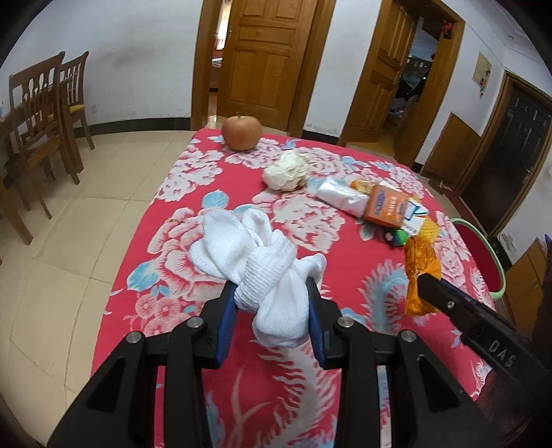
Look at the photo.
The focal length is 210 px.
Between the surface at (x=233, y=191) and the surface at (x=250, y=342), how far is it (cm)?
19.0 centimeters

What is the distance between the camera and the surface at (x=187, y=113) (cm)?
151.8 centimeters

What's the camera's distance to the surface at (x=201, y=263) (cm)?
10.5 centimeters

Need depth of the surface at (x=397, y=148) from the camera. In cm, please.
211.2 centimeters

How far is the surface at (x=250, y=342) from me, looking through this camera (cm)?
14.6 centimeters

Which has more distance from the camera: the surface at (x=139, y=311) or the surface at (x=233, y=191)?
The surface at (x=233, y=191)

Straight-line distance, the surface at (x=199, y=284) to the surface at (x=139, y=311) (cm)?
6.0 centimeters

depth from camera for the surface at (x=199, y=284)
In cm, please.
17.2 centimeters

